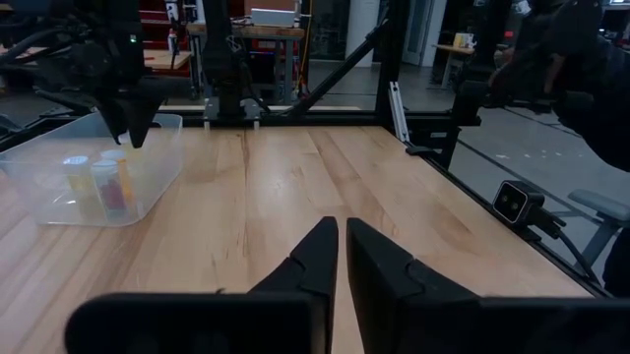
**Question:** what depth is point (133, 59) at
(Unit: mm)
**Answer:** 376 mm

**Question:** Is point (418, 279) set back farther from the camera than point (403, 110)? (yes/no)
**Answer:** no

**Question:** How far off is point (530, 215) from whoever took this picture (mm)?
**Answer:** 389 mm

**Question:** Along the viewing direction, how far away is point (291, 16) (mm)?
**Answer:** 2339 mm

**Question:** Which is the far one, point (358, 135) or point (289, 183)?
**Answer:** point (358, 135)

